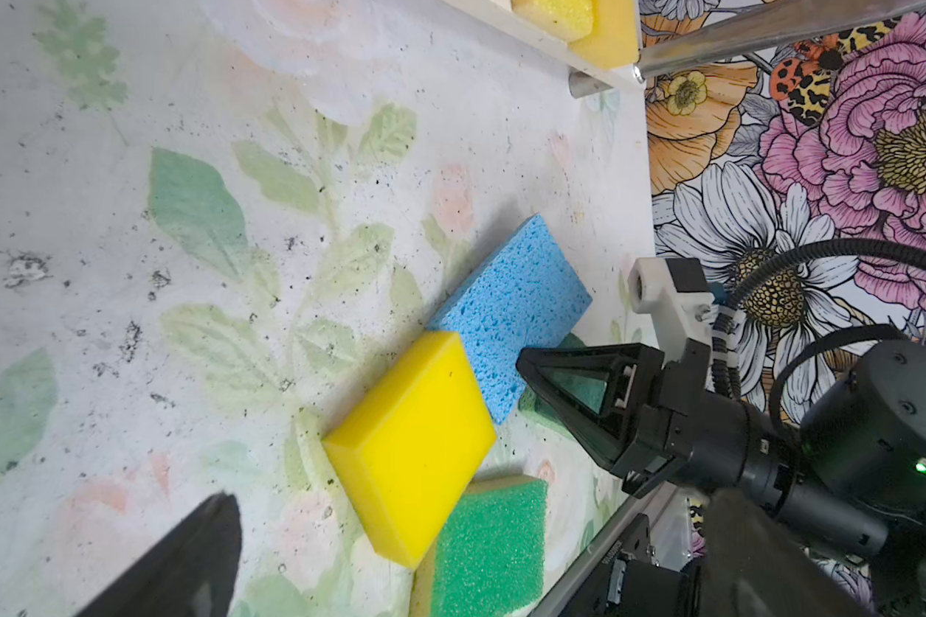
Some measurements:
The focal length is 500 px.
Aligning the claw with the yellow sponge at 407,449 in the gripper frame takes 34mm left and 101mm down.
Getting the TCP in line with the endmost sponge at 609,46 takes 90mm right and 47mm up.
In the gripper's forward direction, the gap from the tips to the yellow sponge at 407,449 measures 107mm.
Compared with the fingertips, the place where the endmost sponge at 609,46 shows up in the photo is higher.
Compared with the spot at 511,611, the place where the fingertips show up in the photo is higher.
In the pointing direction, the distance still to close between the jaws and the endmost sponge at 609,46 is 299mm.
